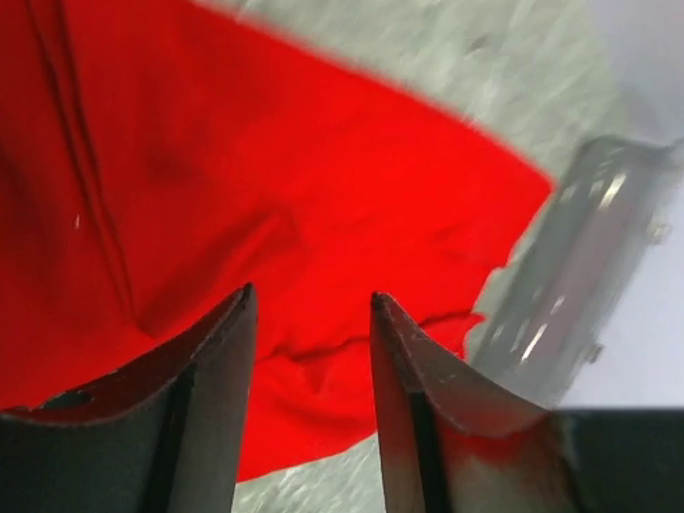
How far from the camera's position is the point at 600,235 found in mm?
780

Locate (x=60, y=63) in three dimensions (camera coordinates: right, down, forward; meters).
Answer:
(-0.072, -0.049, 0.135)

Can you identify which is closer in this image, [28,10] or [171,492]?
[171,492]

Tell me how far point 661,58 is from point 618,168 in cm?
21.5

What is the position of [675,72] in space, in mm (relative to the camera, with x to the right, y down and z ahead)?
(312, -172, 501)

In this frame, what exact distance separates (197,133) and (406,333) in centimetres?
10.9

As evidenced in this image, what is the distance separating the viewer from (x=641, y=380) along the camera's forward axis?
82.8cm

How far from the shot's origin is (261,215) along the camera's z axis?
224 millimetres

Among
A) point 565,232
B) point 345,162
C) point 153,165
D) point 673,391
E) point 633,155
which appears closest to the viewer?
point 153,165

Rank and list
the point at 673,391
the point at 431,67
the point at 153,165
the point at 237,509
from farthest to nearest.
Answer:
the point at 673,391, the point at 237,509, the point at 431,67, the point at 153,165

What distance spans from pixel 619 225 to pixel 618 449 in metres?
0.83

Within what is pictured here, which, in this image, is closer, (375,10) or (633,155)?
(375,10)

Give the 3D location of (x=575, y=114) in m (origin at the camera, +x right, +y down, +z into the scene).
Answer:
(0.233, -0.142, 0.537)

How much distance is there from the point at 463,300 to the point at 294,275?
0.947ft

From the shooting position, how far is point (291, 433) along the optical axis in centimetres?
34.3

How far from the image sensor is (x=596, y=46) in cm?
49.2

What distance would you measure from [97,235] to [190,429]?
0.11m

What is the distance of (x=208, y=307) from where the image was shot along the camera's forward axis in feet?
0.73

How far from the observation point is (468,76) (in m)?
0.33

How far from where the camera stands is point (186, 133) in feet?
0.58

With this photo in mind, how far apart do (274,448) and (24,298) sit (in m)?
0.21

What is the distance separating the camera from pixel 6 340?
0.16 meters

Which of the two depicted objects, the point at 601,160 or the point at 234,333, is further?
the point at 601,160
